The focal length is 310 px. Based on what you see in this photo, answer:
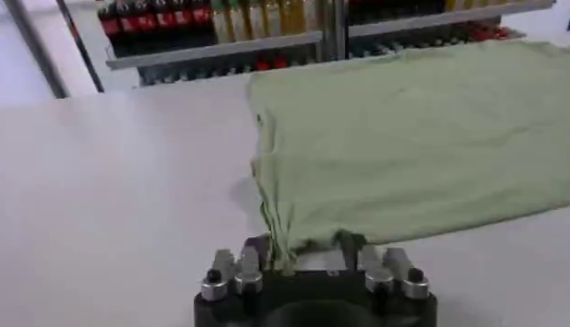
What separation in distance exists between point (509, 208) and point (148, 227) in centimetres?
30.8

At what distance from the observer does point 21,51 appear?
1.75 metres

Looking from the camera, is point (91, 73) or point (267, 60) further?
point (267, 60)

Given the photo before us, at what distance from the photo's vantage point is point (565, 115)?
35.4 cm

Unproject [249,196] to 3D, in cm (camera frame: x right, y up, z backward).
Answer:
(-3.4, -3.2, -29.5)

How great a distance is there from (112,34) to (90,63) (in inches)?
5.65

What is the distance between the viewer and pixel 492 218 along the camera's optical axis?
239 millimetres

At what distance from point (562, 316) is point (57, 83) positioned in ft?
7.71

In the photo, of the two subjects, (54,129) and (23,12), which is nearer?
(54,129)

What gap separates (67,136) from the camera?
0.46 m

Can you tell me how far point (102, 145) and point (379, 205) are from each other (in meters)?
0.38

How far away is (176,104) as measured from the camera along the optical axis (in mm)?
521

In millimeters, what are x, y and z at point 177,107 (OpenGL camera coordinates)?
(-180, 94, -513)

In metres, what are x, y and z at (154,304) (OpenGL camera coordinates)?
(-0.090, -0.097, -0.207)

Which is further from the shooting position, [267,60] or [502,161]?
[267,60]

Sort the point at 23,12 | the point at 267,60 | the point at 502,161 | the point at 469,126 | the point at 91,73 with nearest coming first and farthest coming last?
1. the point at 502,161
2. the point at 469,126
3. the point at 91,73
4. the point at 267,60
5. the point at 23,12

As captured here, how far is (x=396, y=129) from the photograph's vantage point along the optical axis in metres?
0.37

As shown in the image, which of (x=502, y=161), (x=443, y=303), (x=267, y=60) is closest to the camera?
(x=443, y=303)

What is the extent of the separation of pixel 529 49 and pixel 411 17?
2.537 ft

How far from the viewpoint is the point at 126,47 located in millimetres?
1239

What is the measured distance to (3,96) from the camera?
188.0 cm

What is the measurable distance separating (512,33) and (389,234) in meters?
1.61

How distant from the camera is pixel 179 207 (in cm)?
29.2
